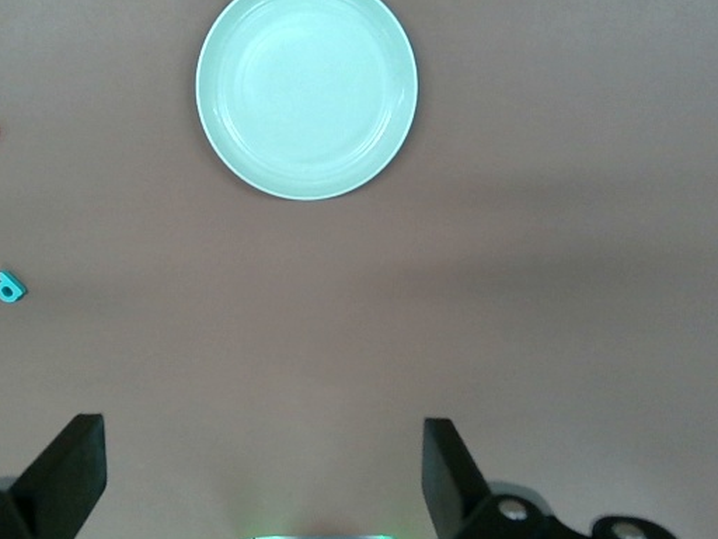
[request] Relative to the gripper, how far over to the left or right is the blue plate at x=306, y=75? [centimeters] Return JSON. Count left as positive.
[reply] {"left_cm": -1.5}
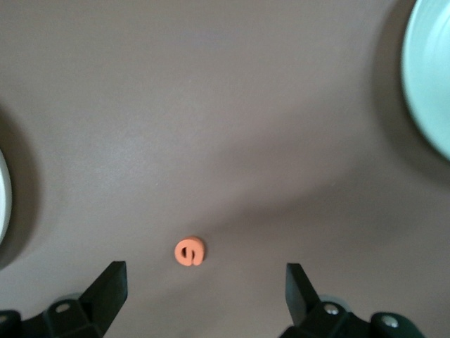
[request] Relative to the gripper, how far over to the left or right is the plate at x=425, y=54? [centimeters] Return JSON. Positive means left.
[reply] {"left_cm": -17.1}
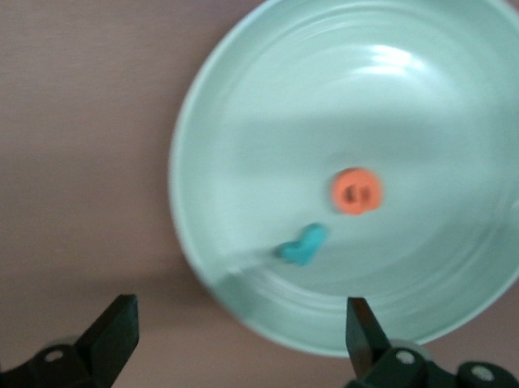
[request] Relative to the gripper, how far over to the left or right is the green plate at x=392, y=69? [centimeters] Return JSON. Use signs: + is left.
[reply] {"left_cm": -7.5}
